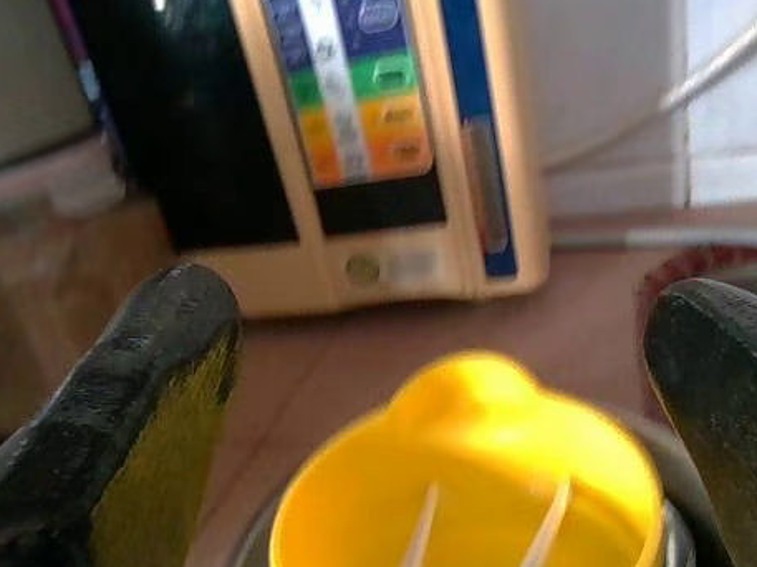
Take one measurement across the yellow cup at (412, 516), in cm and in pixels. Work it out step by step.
Actual size ≈ 10.4 cm
Edge pixels: (277, 516), (660, 516)
Apparent size = 660 - 277 = 383 px
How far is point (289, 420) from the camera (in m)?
0.336
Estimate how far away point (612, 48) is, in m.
0.453
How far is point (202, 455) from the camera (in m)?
0.084
